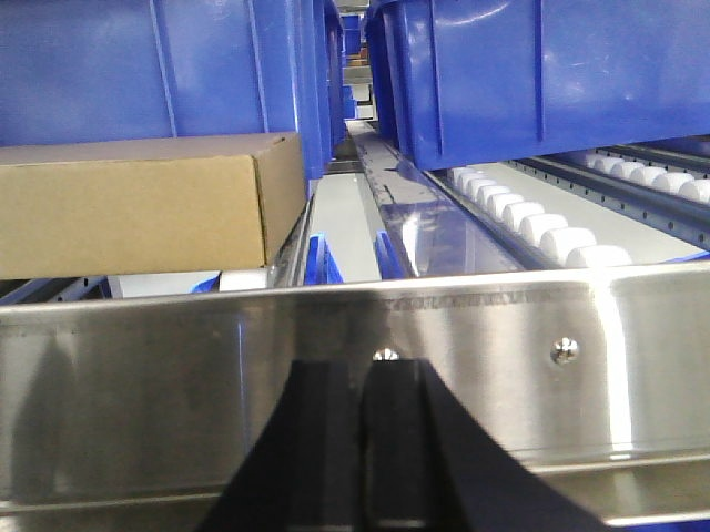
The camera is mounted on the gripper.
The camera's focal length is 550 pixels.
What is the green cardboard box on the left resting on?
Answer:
The cardboard box is brown, not green, and it rests on a rack with rollers.
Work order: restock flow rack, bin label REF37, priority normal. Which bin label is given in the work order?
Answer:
The bin label is REF37.
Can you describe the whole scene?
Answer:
A shiny metal beam runs across the front of a rack fitted with rows of white rollers. A plain brown cardboard box sits on the left, with large blue plastic bins behind it and to the right. The dark shape of the gripper is visible at the bottom.
Please report the distance between the lens and the spot at pixel (287, 106). Use cm.
Answer:
39.0 centimetres
Along the viewing direction, how far away is the cardboard box at pixel (144, 204)? Use cm.
Answer:
25.7 centimetres
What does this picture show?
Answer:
It shows a close view of a metal rack with white rollers, holding a brown cardboard box and blue plastic bins.
